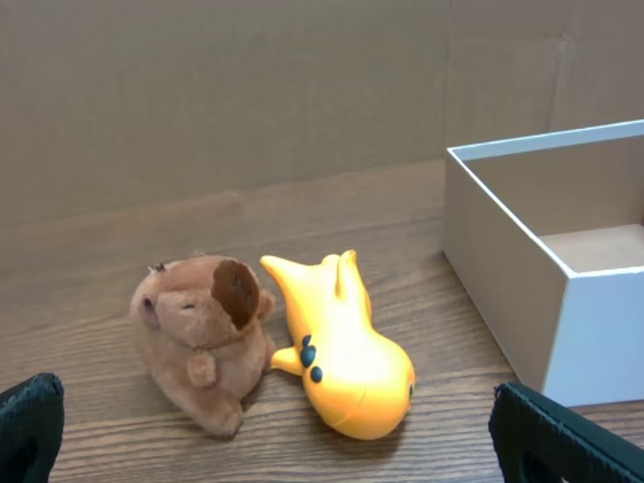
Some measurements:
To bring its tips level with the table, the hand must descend 16.4 cm.
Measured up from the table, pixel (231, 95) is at 12.8 cm.
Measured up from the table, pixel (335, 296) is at 6.4 cm.
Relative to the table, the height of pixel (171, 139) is 8.6 cm.
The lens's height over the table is 24.1 cm.
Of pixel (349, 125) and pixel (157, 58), pixel (349, 125) is lower.
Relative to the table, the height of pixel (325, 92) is 11.3 cm.
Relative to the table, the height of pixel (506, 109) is 5.2 cm.
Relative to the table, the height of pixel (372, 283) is 0.0 cm.
